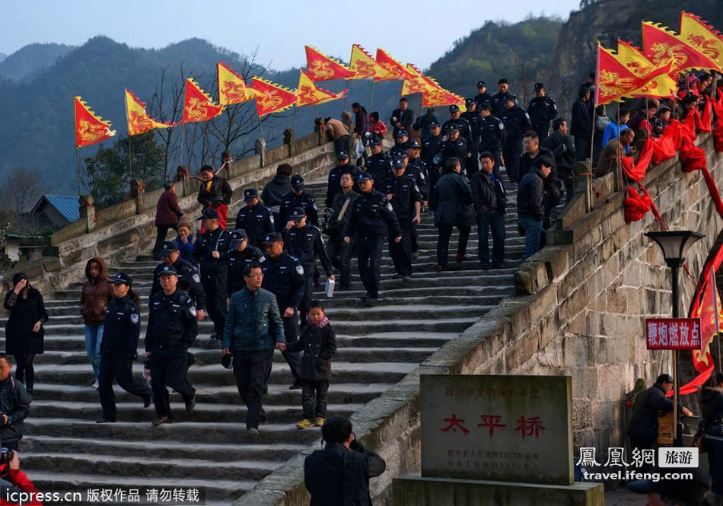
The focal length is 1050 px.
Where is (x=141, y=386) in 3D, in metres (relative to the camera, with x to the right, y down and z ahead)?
(-2.35, 1.43, 11.20)

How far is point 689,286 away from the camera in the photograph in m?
18.5

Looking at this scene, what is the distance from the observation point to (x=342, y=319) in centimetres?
1310

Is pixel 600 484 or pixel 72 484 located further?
pixel 72 484

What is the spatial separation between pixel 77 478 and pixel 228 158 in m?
11.5

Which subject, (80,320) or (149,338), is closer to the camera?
(149,338)

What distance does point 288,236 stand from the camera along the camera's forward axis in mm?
13344

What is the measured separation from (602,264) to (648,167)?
2646 mm

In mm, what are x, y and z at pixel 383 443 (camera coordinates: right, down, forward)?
(187, 1642, 9062)

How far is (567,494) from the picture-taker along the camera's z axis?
6359 millimetres

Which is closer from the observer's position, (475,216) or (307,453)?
(307,453)

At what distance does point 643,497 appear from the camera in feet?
42.2

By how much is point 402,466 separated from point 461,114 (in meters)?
11.2

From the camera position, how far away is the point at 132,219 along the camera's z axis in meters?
19.0

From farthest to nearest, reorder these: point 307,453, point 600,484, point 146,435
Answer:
point 146,435 > point 307,453 > point 600,484

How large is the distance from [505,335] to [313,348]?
92.1 inches

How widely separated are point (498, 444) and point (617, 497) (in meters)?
7.69

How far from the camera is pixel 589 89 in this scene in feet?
65.7

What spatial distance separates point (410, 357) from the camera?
1158 centimetres

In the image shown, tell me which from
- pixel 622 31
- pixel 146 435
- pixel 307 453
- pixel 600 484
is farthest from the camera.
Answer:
pixel 622 31

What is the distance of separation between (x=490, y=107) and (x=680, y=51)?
4.06 meters

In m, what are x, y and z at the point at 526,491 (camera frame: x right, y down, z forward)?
(1.02, 1.47, 6.49)

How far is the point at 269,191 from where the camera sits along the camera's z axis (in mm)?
16703
